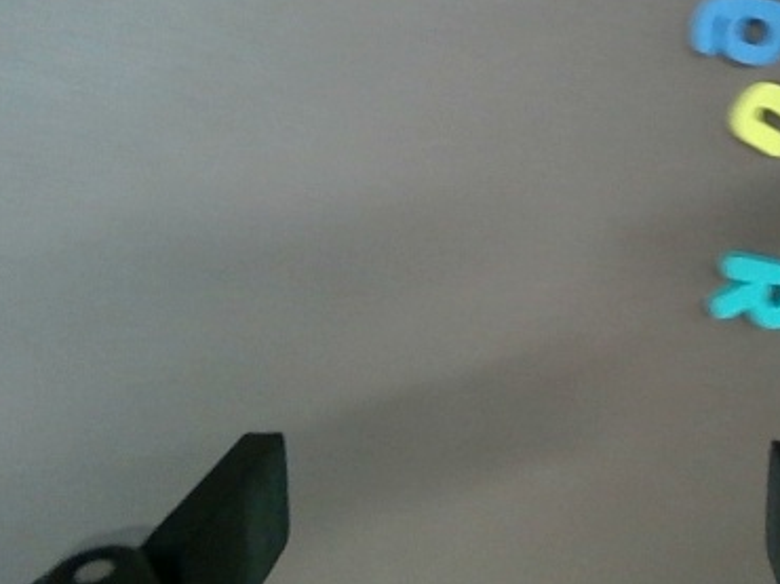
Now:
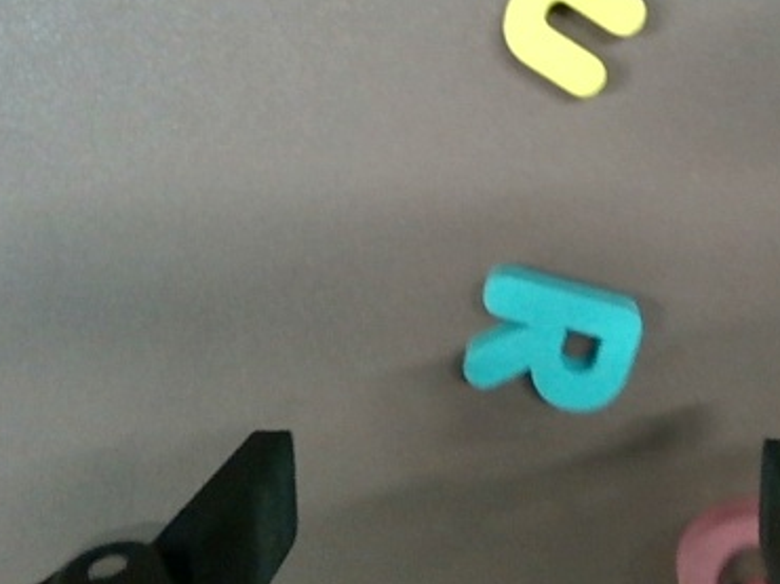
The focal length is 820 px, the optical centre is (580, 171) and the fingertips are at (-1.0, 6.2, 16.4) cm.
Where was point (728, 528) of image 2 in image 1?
out of view
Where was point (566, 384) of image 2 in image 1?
[769, 314]
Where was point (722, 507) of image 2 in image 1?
out of view
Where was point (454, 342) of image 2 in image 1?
[700, 293]
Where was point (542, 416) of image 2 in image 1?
[755, 331]
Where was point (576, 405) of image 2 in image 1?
[775, 325]
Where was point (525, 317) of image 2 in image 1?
[746, 278]
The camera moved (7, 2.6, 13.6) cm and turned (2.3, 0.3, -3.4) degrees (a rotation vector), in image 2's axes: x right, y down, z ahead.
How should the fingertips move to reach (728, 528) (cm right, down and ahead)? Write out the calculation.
In image 1: out of view, so can't triangulate
Depth ≈ 17.8 cm
Right of the camera = (x - centre x) * depth / focal length = (728 - 580) * 17.8 / 820 = 3.2 cm
Down from the camera = (y - centre y) * depth / focal length = (528 - 171) * 17.8 / 820 = 7.7 cm
From the fingertips = (right, down, depth) - fingertips = (3.2, 7.7, 17.8) - (-1.0, 6.2, 16.4) = (4.2, 1.5, 1.4) cm
Between the fingers? maybe
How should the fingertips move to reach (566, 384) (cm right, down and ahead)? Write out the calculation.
In image 1: (769, 314)
Lens distortion: small
Without the rotation = (769, 314) rotated by (-2.3, -0.3, 3.4) degrees = (756, 359)
Disparity in x = 756 - 566 = 190 px
Pixels from centre = 756 - 580 = 176 px
Depth = (focal length * move right - pixels from centre * move ahead) / disparity = (820 * 7 - 176 * 13.6) / 190 = (5740 - 2393.6) / 190 = 3346.4 / 190 = 17.6 cm
Right of the camera = (x - centre x) * depth / focal length = (566 - 580) * 17.6 / 820 = -0.3 cm
Down from the camera = (y - centre y) * depth / focal length = (384 - 171) * 17.6 / 820 = 4.6 cm
From the fingertips = (right, down, depth) - fingertips = (-0.3, 4.6, 17.6) - (-1.0, 6.2, 16.4) = (0.7, -1.6, 1.2) cm
Between the fingers? maybe
